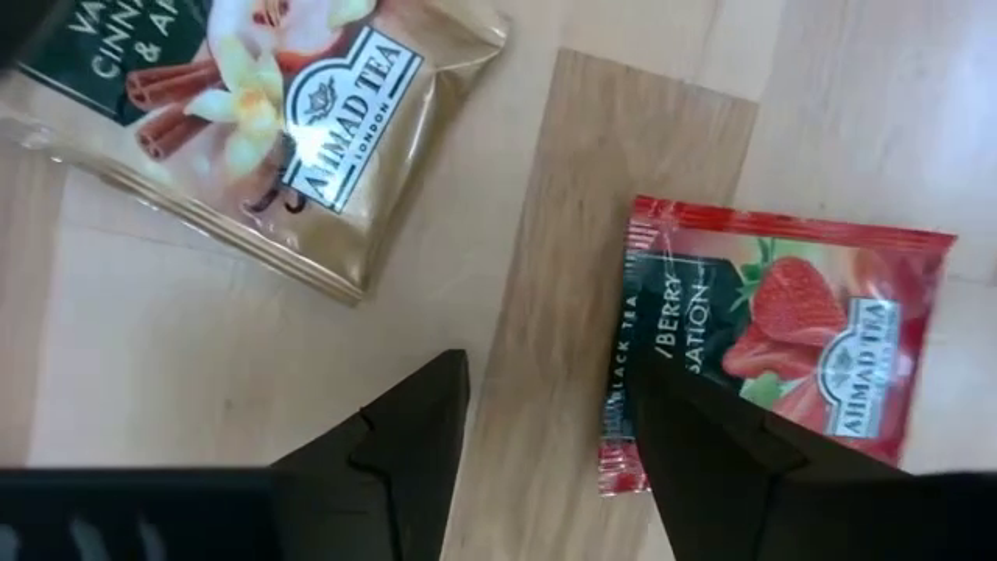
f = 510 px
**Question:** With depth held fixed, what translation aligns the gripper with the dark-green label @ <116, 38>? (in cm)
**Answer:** left: 6.7, then up: 6.4

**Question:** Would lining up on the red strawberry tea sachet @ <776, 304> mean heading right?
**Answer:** yes

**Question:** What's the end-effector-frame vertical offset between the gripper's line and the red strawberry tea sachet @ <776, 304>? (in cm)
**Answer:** up: 1.9

